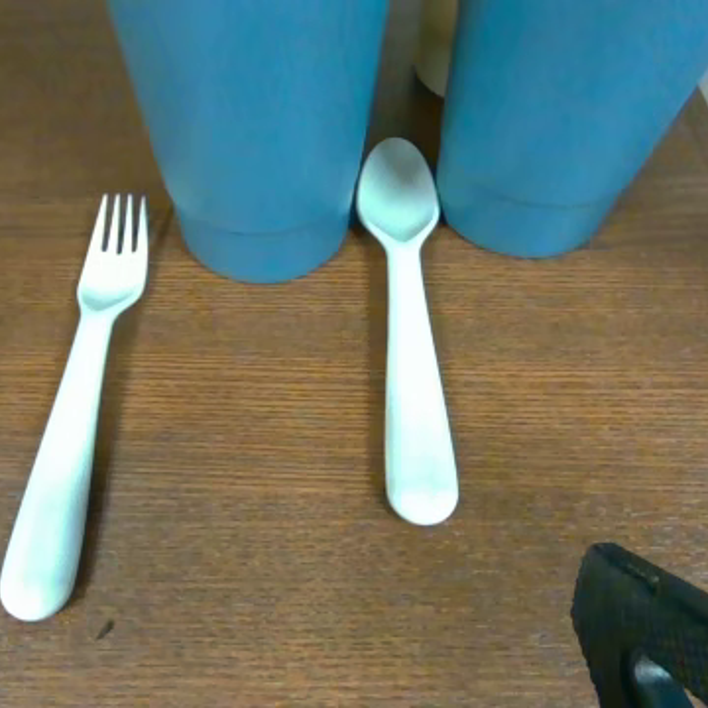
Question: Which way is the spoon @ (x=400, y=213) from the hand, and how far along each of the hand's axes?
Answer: right: 4.9 centimetres, then up: 1.1 centimetres, then forward: 18.3 centimetres

